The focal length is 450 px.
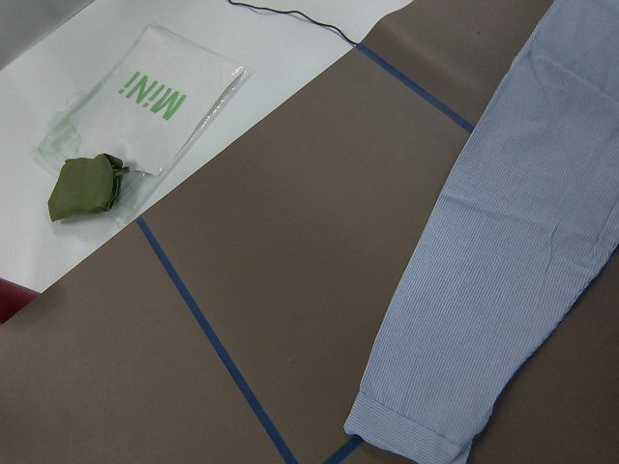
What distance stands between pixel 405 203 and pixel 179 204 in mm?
304

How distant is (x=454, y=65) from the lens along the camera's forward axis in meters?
0.600

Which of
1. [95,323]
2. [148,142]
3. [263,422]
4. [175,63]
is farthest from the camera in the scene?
[175,63]

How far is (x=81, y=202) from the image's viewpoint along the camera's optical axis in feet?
2.446

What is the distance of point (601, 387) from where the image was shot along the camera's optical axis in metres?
0.416

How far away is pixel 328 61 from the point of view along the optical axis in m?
0.797

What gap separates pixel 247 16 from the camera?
0.890 metres

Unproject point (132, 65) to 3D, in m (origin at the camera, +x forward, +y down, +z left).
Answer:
(0.910, -0.343, 0.360)

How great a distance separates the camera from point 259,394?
48.8 cm

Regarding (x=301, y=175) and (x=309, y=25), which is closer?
(x=301, y=175)

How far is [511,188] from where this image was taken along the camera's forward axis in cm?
51.4

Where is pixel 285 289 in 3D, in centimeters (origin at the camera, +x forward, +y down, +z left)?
(53.0, 6.5, 2.8)

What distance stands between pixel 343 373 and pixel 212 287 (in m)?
0.193

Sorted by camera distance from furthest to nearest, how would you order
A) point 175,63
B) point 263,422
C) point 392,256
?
1. point 175,63
2. point 392,256
3. point 263,422

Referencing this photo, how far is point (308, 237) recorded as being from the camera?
21.66 inches

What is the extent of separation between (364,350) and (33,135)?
31.68 inches

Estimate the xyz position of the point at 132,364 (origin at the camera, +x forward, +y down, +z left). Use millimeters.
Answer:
(538, 156, 213)

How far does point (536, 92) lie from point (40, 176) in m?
0.839

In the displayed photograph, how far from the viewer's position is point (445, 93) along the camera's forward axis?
58.6 cm

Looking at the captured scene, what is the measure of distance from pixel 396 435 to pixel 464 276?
0.582 feet

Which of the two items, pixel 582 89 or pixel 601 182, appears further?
pixel 582 89

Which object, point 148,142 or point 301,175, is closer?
point 301,175

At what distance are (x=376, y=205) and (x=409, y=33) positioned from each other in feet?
0.903
